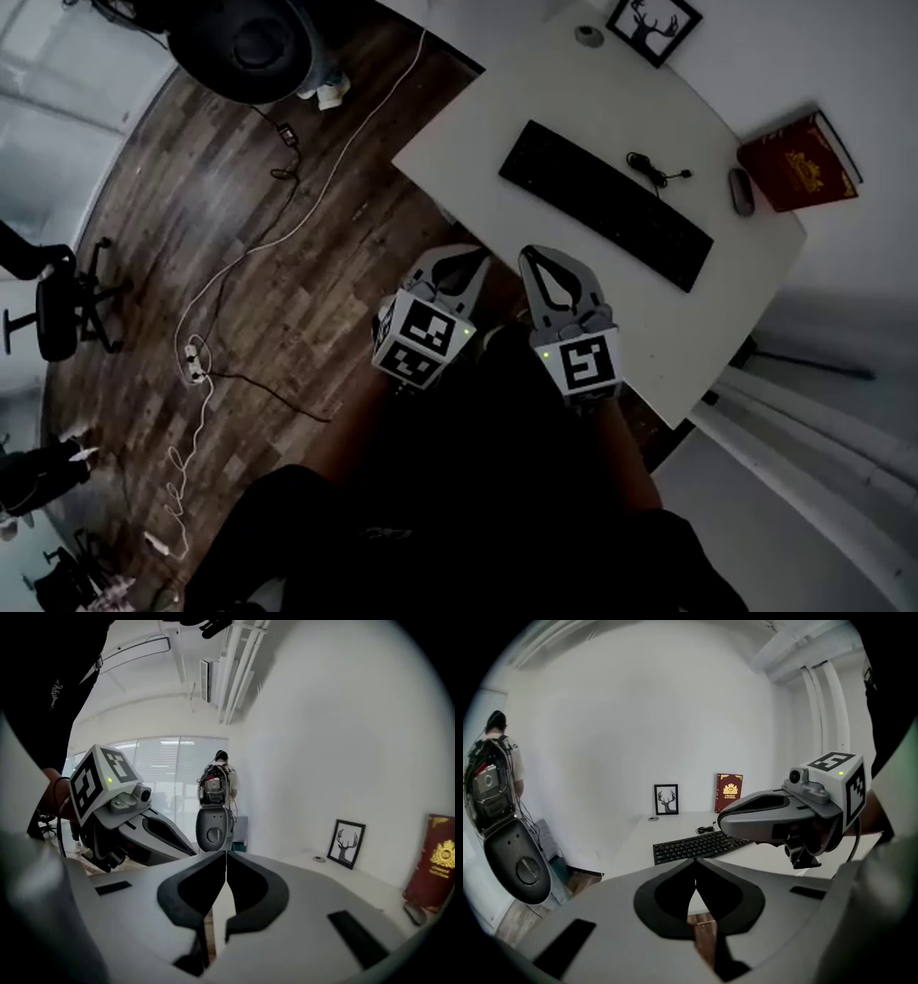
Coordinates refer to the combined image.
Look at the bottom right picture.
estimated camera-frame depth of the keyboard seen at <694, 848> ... 0.389 m
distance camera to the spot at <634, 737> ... 0.571 m
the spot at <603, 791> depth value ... 0.636 m
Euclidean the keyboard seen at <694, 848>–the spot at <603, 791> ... 0.727 m
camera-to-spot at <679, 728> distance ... 0.593 m
